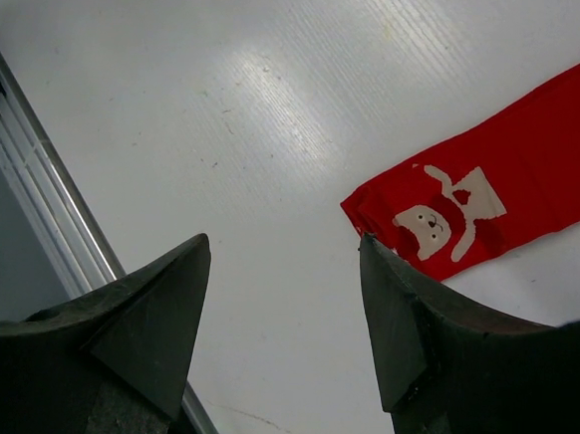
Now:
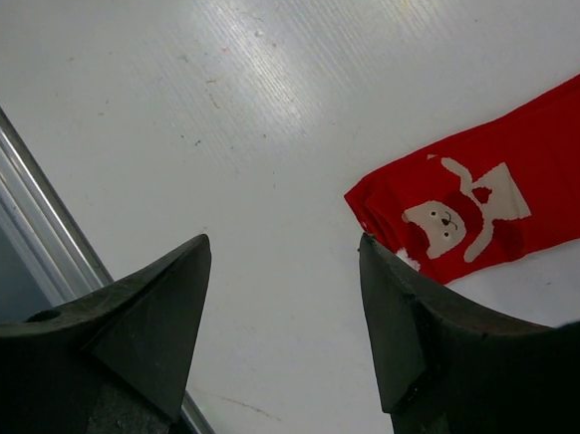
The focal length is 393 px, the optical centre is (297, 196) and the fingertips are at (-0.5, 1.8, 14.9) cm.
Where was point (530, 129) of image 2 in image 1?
[499, 136]
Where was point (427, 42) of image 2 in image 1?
[406, 67]
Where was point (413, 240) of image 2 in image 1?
[404, 243]
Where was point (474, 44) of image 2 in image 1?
[447, 67]
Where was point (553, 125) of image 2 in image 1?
[519, 131]
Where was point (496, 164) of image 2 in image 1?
[472, 168]
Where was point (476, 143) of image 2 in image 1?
[454, 151]
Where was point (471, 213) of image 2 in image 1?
[454, 214]
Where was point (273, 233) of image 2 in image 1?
[279, 242]
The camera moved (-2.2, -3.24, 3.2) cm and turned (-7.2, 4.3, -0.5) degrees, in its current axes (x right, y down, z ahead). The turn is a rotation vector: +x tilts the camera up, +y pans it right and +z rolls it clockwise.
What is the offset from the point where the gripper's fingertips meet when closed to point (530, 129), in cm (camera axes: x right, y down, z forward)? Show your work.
Match in image 1: (499, 136)
Lens distortion: small
With the camera's turn undone = (499, 136) rotated by (7.2, -4.3, 0.5) degrees = (469, 89)
Shift in x = 469 - 530 = -61 px
Pixels from centre = 469 - 297 = 172 px
Depth = (focal length * move right - pixels from centre * move ahead) / shift = (393 * (-2.2) - 172 * 3.2) / (-61) = (-864.6 - 550.4) / (-61) = -1415 / (-61) = 23.2 cm
Right of the camera ~ 13.9 cm
Down from the camera ~ -4.0 cm
From the fingertips = (right, down, depth) - fingertips = (13.9, -4.0, 23.2) - (-0.5, 1.8, 14.9) = (14.4, -5.8, 8.3) cm
Between the fingers? no
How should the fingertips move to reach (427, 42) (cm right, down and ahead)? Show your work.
Match in image 1: (406, 67)
Lens distortion: small
With the camera's turn undone = (406, 67) rotated by (7.2, -4.3, 0.5) degrees = (381, 13)
Shift in x = 381 - 427 = -46 px
Pixels from centre = 381 - 297 = 84 px
Depth = (focal length * move right - pixels from centre * move ahead) / shift = (393 * (-2.2) - 84 * 3.2) / (-46) = (-864.6 - 268.8) / (-46) = -1133.4 / (-46) = 24.6 cm
Right of the camera = (x - centre x) * depth / focal length = (427 - 297) * 24.6 / 393 = 8.1 cm
Down from the camera = (y - centre y) * depth / focal length = (42 - 196) * 24.6 / 393 = -9.6 cm
From the fingertips = (right, down, depth) - fingertips = (8.1, -9.6, 24.6) - (-0.5, 1.8, 14.9) = (8.6, -11.4, 9.7) cm
Between the fingers? no
